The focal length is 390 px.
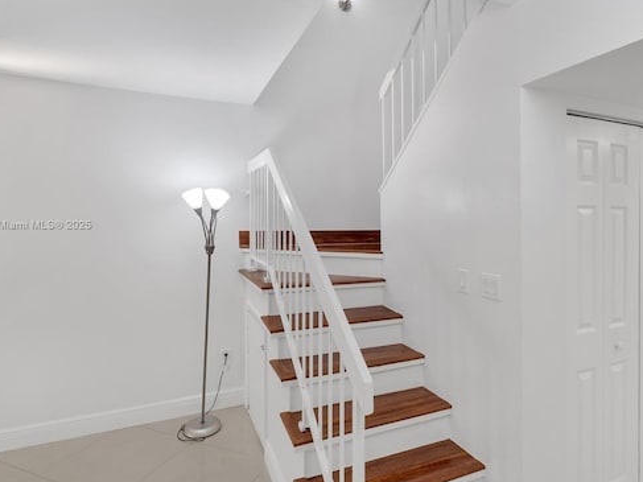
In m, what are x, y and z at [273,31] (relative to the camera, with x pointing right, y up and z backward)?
(-0.25, 1.12, -2.03)

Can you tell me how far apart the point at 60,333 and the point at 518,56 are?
3238 millimetres

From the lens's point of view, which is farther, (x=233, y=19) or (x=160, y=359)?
(x=160, y=359)

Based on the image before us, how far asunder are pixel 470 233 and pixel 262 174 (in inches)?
59.2

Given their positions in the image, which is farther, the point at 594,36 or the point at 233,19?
the point at 233,19

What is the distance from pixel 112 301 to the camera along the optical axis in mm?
2911

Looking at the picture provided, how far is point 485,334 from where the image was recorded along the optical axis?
183 centimetres

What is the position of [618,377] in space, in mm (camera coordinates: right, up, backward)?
(1493, -681, -1880)

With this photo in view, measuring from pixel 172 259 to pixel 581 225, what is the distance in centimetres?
270

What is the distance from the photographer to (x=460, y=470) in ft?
5.96

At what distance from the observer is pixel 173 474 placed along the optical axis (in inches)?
93.3

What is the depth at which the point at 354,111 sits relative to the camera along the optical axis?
3.76 metres

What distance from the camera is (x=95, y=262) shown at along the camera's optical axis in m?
2.86

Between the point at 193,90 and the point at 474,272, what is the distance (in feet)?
7.72

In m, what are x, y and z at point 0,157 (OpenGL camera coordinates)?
(-2.08, 0.55, -2.62)

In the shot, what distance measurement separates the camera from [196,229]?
3.08 m

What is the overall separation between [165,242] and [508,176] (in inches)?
96.2

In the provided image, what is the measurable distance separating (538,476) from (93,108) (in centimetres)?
342

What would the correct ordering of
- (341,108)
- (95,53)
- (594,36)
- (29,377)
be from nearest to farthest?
(594,36) < (95,53) < (29,377) < (341,108)

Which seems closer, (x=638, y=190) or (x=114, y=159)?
(x=638, y=190)

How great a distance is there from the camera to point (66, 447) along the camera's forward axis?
273 cm

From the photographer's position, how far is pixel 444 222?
2089 mm

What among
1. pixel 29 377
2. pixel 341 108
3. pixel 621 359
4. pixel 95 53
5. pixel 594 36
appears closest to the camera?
pixel 594 36
